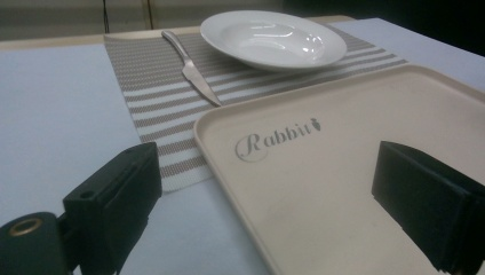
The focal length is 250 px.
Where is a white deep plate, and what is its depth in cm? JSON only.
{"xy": [277, 41], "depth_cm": 40.7}
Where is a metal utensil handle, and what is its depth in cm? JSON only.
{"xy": [167, 33], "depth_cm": 39.7}
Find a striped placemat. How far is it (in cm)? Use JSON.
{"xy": [167, 105], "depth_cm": 26.1}
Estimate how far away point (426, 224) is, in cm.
7.1
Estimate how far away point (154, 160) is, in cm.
8.5
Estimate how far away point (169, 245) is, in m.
0.154
